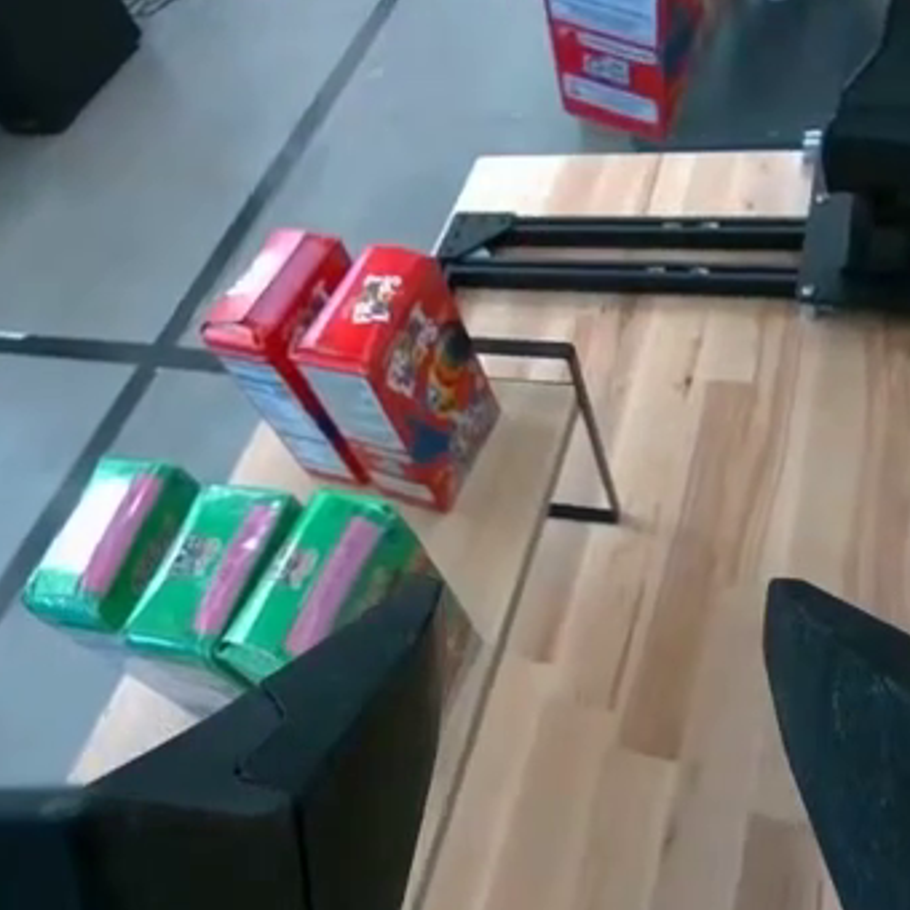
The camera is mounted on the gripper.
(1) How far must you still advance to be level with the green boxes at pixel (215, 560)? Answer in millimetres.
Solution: 197 millimetres
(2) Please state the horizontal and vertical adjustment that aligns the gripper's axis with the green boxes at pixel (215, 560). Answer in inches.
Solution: 5.2 inches left, 3.4 inches down
